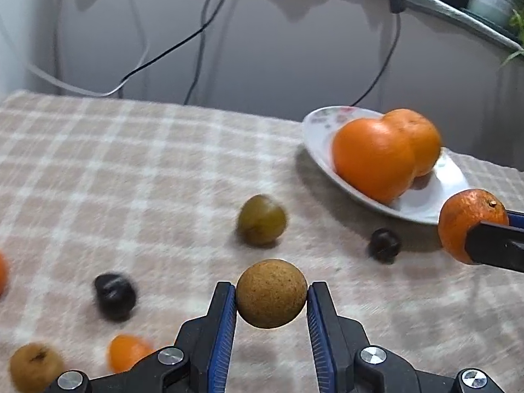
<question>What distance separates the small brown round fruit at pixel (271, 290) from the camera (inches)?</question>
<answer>4.4 in</answer>
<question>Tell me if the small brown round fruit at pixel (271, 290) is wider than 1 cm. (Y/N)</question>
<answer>Y</answer>
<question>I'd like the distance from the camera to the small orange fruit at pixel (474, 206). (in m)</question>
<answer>0.138 m</answer>
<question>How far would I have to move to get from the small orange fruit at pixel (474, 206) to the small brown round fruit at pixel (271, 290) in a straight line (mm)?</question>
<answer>103 mm</answer>
